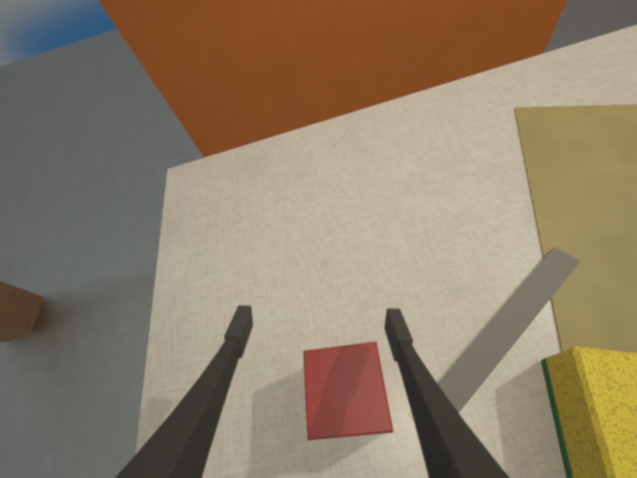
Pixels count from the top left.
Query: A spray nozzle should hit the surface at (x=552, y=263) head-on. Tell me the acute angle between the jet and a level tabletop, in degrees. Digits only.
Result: 90
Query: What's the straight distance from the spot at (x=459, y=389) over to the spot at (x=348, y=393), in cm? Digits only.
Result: 7.5
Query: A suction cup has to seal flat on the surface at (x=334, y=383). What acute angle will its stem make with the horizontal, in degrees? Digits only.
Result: 90
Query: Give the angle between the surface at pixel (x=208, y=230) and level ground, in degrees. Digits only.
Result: 0
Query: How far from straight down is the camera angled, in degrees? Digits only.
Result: 34
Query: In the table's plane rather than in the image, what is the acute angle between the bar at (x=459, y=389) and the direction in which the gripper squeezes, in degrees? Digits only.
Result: 42
